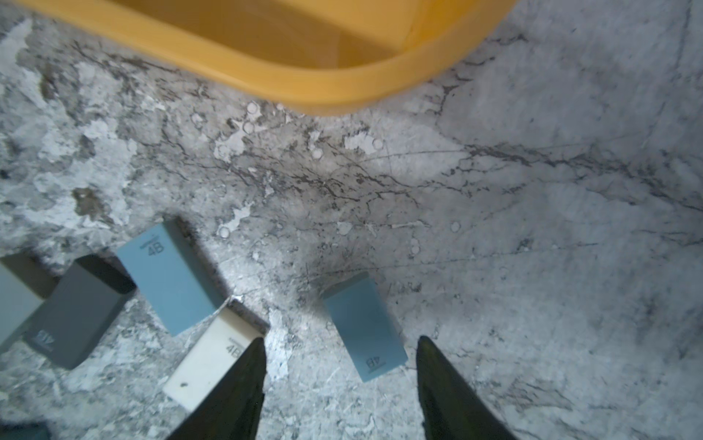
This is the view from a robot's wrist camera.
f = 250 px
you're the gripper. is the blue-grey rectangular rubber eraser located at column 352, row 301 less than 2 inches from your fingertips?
Yes.
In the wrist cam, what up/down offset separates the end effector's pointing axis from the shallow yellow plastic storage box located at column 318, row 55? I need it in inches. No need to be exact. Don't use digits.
Four inches up.
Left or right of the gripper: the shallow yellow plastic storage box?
Left.
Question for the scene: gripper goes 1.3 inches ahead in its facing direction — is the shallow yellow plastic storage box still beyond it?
Yes.
